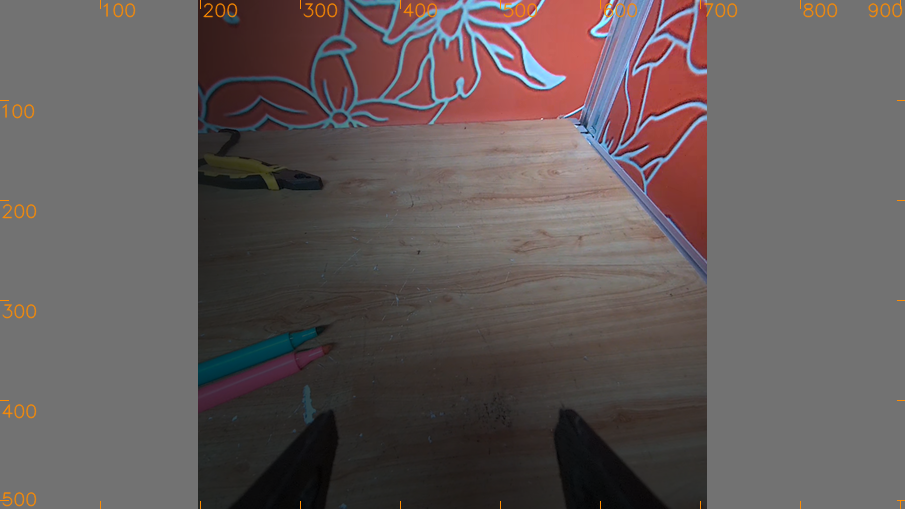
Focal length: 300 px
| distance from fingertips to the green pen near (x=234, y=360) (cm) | 21.0 |
